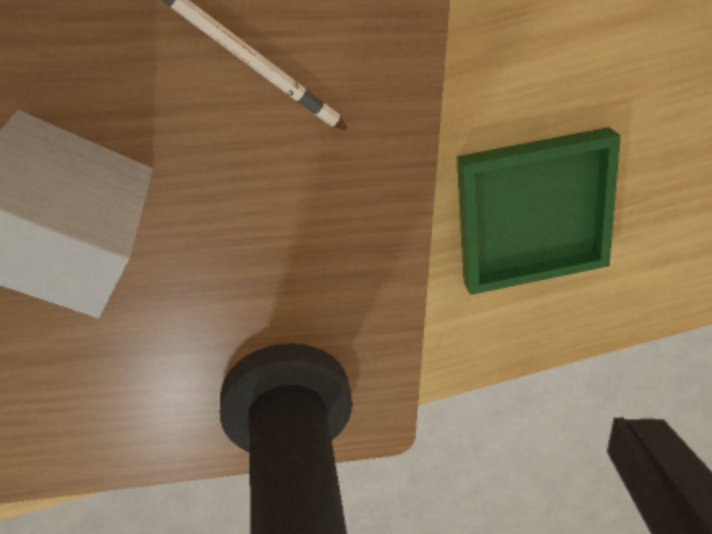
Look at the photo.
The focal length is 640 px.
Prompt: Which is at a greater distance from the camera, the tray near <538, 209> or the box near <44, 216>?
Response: tray

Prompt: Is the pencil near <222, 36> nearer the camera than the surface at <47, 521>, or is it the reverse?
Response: pencil near <222, 36>

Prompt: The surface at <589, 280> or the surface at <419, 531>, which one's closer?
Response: surface at <589, 280>

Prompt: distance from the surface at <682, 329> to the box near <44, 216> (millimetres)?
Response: 440

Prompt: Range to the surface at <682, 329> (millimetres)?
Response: 488

